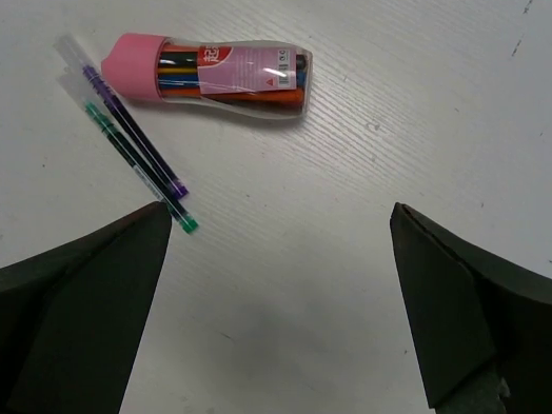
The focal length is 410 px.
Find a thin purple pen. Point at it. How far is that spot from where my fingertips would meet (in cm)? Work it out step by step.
Where the fingertips would meet: at (279, 213), depth ~ 14.9 cm
Thin purple pen: at (73, 55), depth ~ 29.1 cm
Forward = object depth - fingertip depth = 29.1 - 14.9 = 14.2 cm
Right of the fingertips ~ -15.3 cm
Down from the fingertips ~ -9.6 cm
Straight-line distance = sqrt(forward**2 + right**2 + down**2) = sqrt(14.2**2 + (-15.3)**2 + (-9.6)**2) = 23.0 cm
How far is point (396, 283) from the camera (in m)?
0.283
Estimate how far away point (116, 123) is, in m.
0.287
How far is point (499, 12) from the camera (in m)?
0.291
